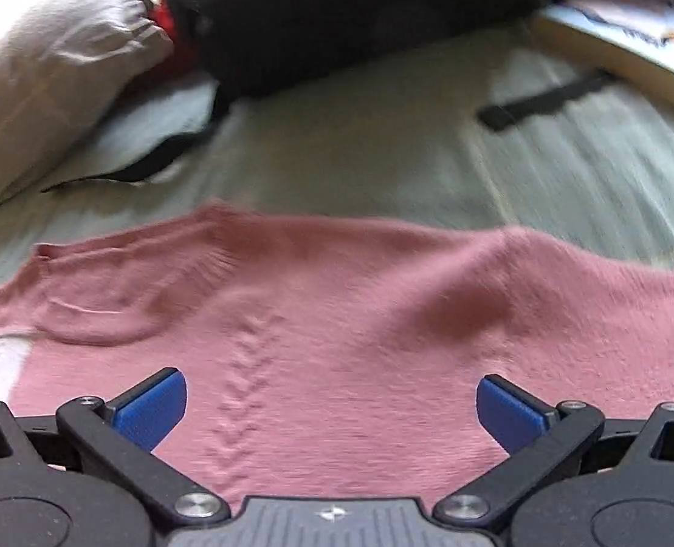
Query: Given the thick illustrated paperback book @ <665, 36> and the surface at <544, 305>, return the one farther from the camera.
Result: the thick illustrated paperback book @ <665, 36>
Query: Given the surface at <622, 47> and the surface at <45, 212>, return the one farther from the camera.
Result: the surface at <45, 212>
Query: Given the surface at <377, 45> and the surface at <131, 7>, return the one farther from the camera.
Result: the surface at <131, 7>
